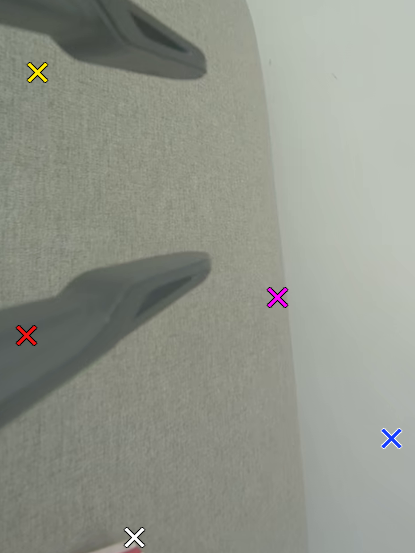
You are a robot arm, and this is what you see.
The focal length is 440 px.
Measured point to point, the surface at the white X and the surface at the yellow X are 271 mm apart.
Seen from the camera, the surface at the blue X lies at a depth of 622 mm.
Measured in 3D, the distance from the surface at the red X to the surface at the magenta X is 424 mm.
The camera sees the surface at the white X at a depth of 280 mm.
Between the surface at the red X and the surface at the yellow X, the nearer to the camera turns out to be the surface at the red X.
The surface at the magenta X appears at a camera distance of 481 mm.
